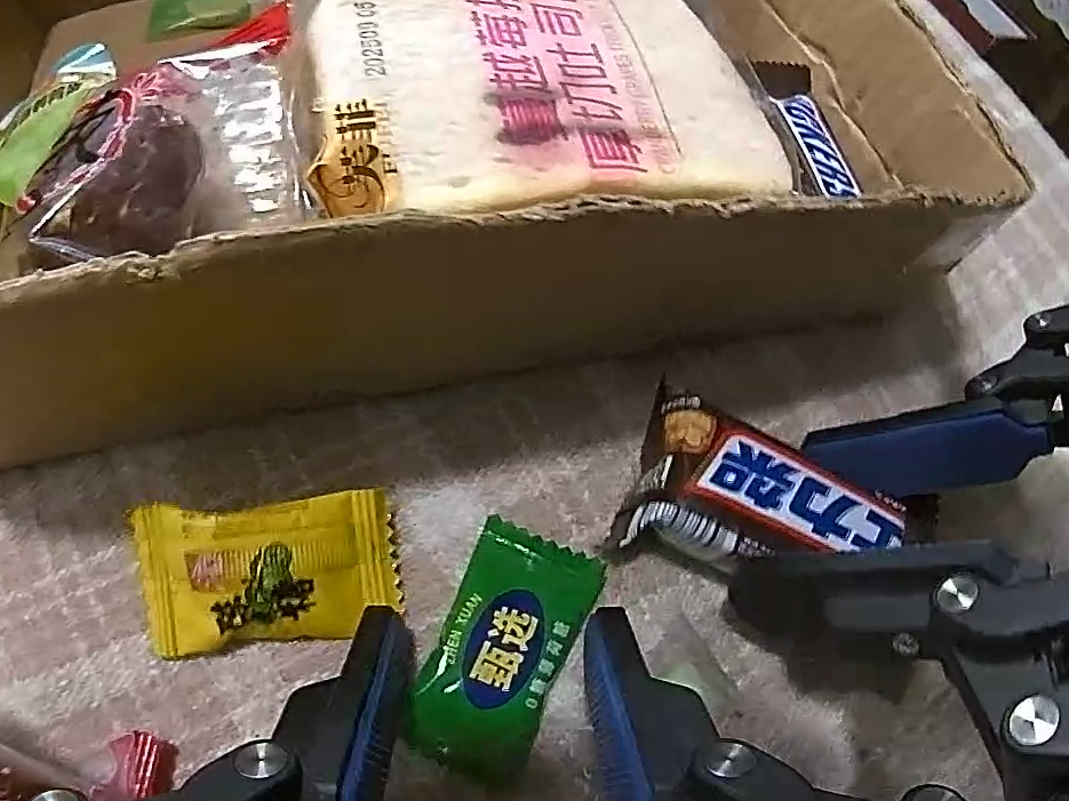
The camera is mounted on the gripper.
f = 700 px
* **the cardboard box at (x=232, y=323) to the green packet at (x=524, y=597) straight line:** 71 millimeters
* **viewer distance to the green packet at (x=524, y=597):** 129 millimeters
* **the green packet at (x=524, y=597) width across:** 23 millimeters
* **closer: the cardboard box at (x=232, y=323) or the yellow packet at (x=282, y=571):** the cardboard box
